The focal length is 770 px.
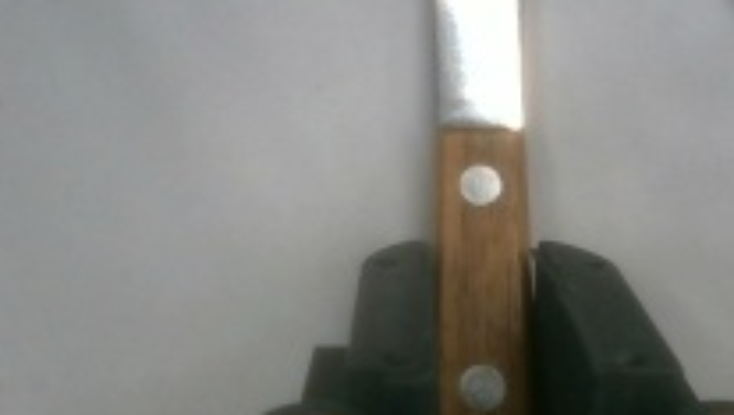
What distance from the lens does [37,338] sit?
114 millimetres

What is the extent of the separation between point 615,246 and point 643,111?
2.2 cm

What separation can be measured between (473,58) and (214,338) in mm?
54

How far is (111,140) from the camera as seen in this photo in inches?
4.75

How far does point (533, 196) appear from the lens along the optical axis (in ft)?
0.37

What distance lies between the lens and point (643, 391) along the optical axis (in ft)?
0.22

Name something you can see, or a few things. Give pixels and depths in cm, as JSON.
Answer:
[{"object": "wooden handle", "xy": [480, 207], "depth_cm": 9.3}]

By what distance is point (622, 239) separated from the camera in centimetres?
11.4

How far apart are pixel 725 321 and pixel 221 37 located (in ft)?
0.29

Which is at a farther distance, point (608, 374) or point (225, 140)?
point (225, 140)

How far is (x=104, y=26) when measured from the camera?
0.12m

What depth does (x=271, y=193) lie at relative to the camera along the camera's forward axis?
0.386 feet

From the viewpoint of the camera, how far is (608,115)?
11.9 cm

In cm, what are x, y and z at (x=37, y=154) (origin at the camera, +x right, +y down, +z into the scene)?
(-5.0, -0.8, 12.1)

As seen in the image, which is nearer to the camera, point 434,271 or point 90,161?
point 434,271

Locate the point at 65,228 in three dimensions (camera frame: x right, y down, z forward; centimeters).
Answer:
(-4.5, 0.3, 11.8)

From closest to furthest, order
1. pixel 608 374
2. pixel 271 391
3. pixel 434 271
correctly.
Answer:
pixel 608 374 < pixel 434 271 < pixel 271 391
